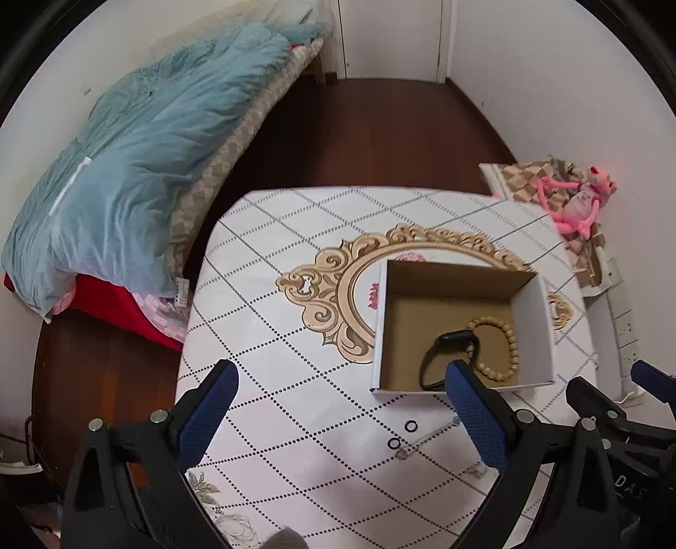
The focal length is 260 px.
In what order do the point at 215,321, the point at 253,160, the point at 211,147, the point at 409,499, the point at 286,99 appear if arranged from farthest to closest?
the point at 286,99 > the point at 253,160 > the point at 211,147 > the point at 215,321 > the point at 409,499

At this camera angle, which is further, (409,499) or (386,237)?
(386,237)

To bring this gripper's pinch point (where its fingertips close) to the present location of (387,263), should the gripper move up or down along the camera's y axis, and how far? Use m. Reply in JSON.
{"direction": "up", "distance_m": 0.057}

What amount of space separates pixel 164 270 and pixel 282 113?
1521 mm

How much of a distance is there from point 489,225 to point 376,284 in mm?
202

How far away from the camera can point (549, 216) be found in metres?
0.34

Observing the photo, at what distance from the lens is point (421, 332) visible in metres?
0.27

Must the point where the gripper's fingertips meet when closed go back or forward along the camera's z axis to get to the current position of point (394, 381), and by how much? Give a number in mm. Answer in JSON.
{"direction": "forward", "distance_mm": 121}

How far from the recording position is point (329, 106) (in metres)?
1.38

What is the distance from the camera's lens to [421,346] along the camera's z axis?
10.45 inches

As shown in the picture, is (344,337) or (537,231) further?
(537,231)

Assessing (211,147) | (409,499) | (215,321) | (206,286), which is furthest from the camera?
(211,147)

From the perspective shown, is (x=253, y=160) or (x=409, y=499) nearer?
(x=409, y=499)

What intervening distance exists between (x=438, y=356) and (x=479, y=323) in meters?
0.07

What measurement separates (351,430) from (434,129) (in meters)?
1.50

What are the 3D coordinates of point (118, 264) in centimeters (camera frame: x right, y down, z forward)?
(-32.1, -3.3, 27.5)

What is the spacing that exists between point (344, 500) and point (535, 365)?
240mm

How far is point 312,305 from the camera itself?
0.981 feet

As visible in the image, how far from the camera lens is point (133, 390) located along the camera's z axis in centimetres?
66.7

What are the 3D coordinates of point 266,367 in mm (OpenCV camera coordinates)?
(-81, 89, 270)

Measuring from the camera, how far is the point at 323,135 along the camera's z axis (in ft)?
3.93

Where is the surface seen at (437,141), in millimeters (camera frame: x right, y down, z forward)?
(503, -755, 1130)

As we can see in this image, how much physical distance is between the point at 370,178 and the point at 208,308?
90.3 cm

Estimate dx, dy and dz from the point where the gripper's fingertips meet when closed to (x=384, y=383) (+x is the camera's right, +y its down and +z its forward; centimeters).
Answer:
(4.5, 6.4, 12.1)

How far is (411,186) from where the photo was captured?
98.3 centimetres

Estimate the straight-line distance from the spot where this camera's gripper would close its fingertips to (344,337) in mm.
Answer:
151

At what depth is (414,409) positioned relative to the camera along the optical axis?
0.780 feet
